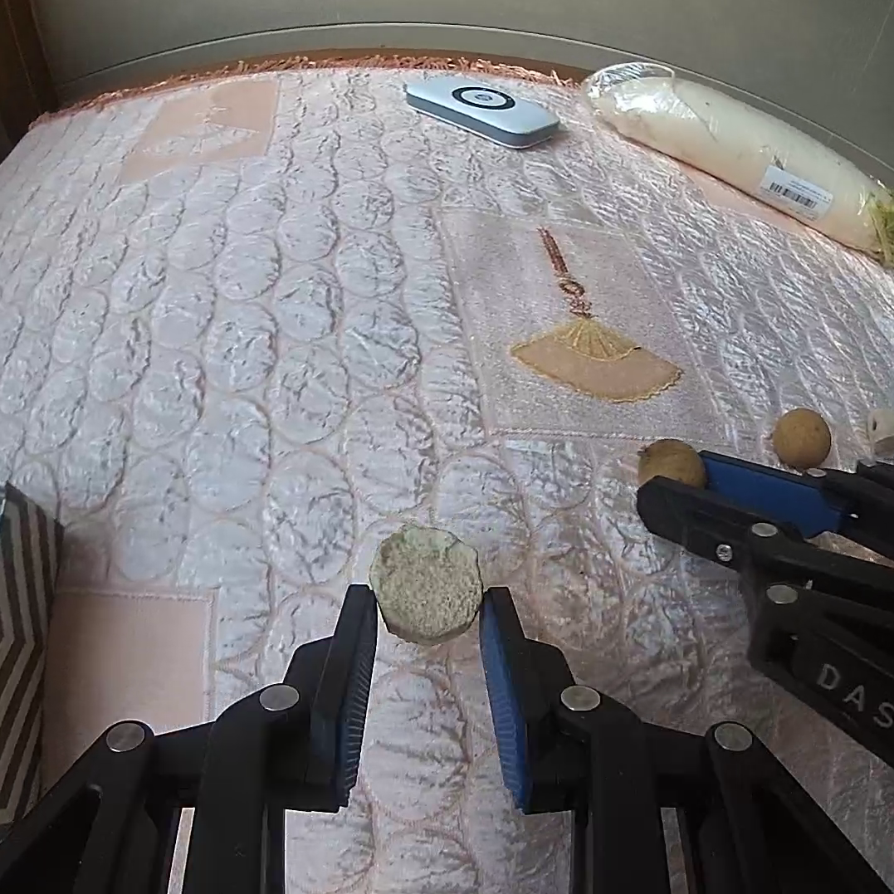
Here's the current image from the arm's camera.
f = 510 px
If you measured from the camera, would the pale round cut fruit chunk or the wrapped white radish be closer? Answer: pale round cut fruit chunk
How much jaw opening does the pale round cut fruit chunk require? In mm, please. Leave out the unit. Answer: 26
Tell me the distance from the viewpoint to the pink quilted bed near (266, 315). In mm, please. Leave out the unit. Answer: 190
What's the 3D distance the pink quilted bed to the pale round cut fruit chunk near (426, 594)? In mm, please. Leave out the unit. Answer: 135
